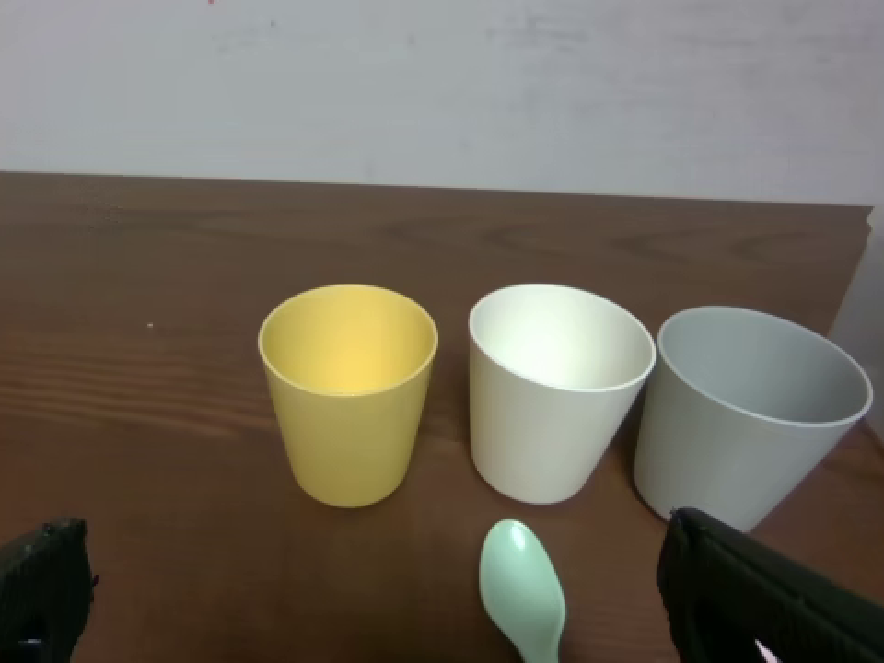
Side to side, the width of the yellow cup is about 0.066 m.
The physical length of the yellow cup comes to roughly 0.101 m.
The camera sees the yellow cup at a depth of 0.293 m.
